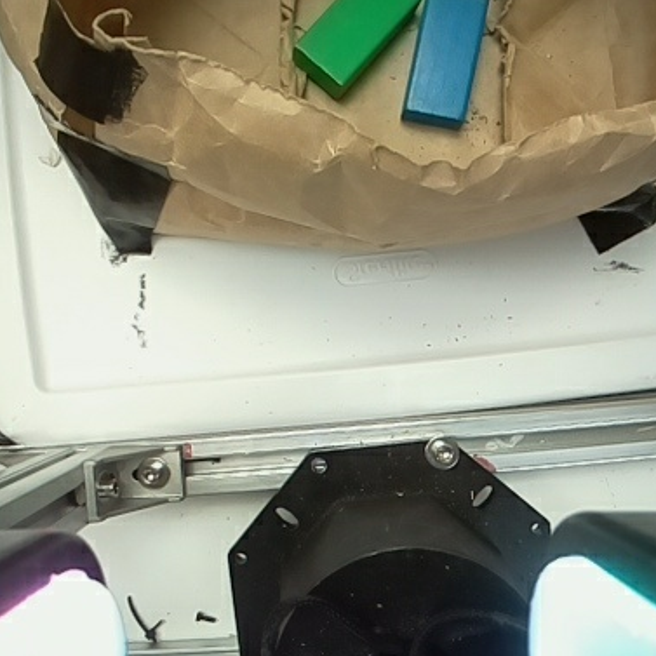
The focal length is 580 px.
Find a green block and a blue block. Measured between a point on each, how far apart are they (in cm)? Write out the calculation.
Green block: at (376, 6), depth ~ 26.4 cm
Blue block: at (455, 18), depth ~ 26.4 cm
Difference in the image plane ~ 3.8 cm
Depth difference = 26.4 - 26.4 = 0.0 cm
Straight-line distance = sqrt(difference in the image plane**2 + depth difference**2) = sqrt(3.8**2 + 0.0**2) = 3.8 cm
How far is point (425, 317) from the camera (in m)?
0.275
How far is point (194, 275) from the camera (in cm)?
27.4
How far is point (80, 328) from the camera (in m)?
0.271
